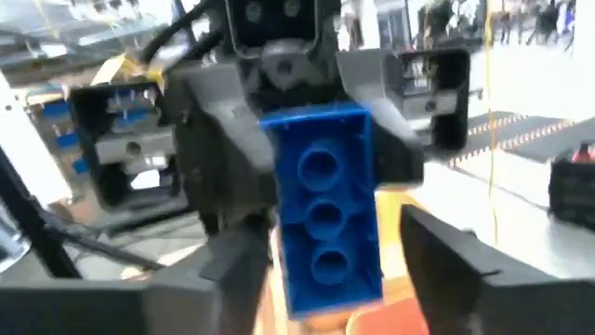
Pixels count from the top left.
<question>Which of the surface at (474,214) or the surface at (568,165) is the shorter distance from the camera?</question>
<answer>surface at (568,165)</answer>
<question>Quick check: how far is the surface at (506,176) from the surface at (477,198) in m? Just the number.</question>
<answer>0.45</answer>
<question>Would the surface at (416,309) be farther from the viewpoint than the surface at (506,176)? Yes or no?</question>
<answer>no</answer>
<question>From the camera, how far is the surface at (174,193) in m? Just the number.</question>
<answer>0.15</answer>
